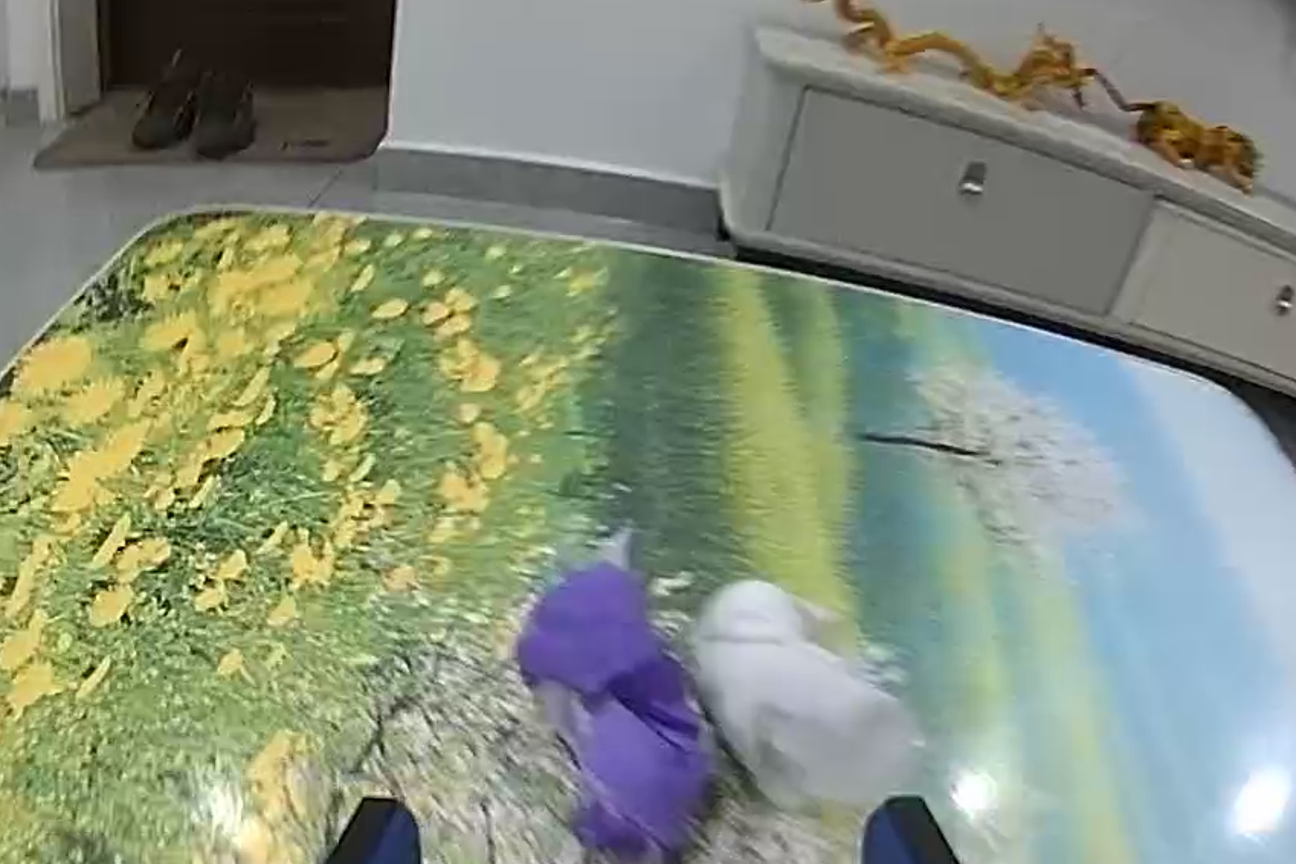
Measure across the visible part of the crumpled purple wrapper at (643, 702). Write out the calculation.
True size ≈ 3.2 cm
Endpoints: (558, 733), (692, 686)
Apparent size = √((692 - 558)² + (733 - 686)²) = 142 px
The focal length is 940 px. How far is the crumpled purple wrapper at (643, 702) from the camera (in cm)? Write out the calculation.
Depth = focal length · true size / apparent size = 940 · 3.2 / 142 = 21.2 cm
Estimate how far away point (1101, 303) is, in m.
1.342
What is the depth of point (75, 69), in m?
1.771
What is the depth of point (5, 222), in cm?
137.9
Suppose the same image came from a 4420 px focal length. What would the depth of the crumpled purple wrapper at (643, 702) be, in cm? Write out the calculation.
Depth = focal length · true size / apparent size = 4420 · 3.2 / 142 = 99.6 cm
